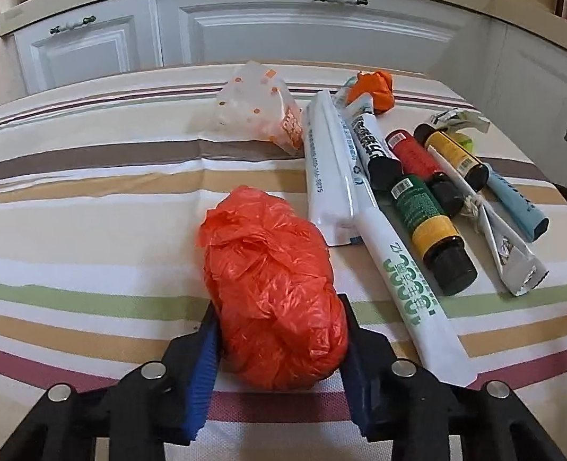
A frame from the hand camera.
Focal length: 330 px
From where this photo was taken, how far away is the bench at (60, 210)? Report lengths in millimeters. 174 mm
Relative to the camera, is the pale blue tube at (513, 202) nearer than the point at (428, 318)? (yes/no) No
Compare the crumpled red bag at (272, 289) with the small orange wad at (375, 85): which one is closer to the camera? The crumpled red bag
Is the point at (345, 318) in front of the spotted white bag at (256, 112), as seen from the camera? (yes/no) Yes
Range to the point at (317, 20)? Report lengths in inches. 23.5 in
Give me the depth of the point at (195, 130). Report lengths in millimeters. 247 mm
